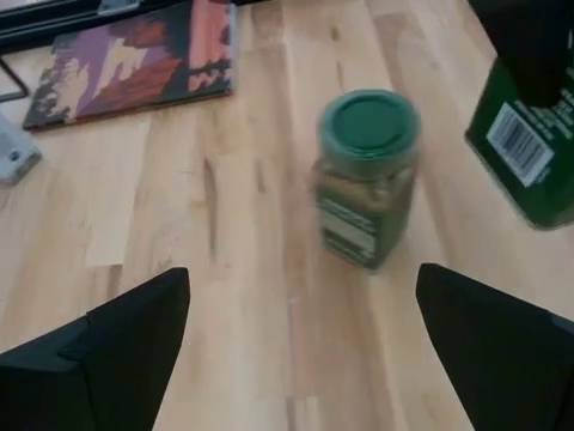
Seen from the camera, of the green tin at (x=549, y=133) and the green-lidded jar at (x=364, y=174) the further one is the green-lidded jar.
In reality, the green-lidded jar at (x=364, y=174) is 0.050 metres wide.
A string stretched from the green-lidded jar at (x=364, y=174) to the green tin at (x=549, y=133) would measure 0.072 metres.
